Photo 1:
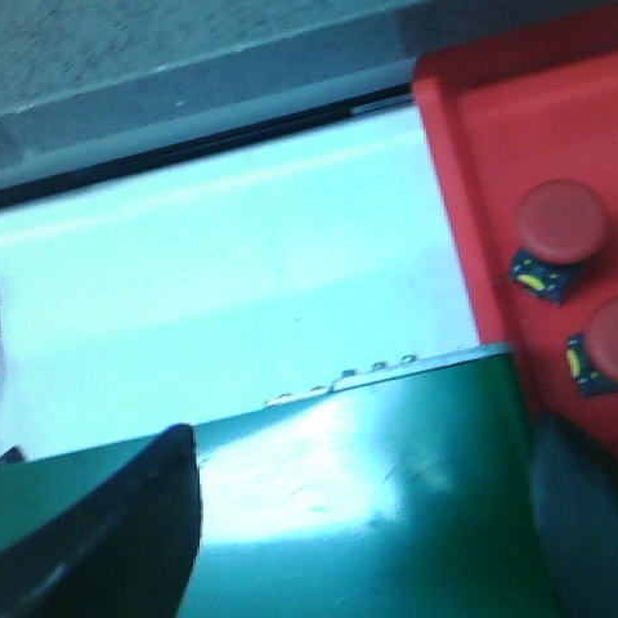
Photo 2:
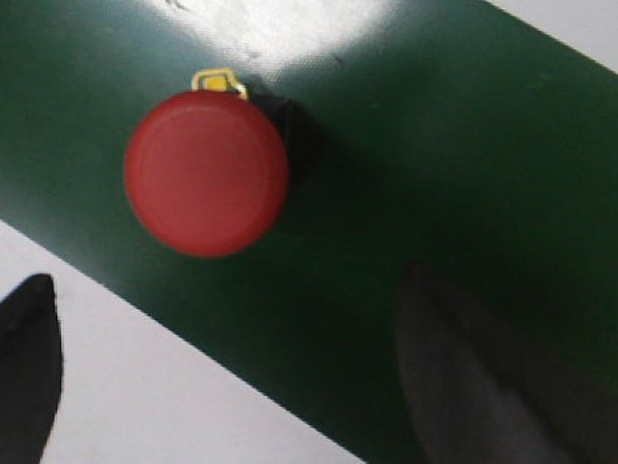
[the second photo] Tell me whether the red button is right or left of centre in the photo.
Left
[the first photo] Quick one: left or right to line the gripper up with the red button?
Right
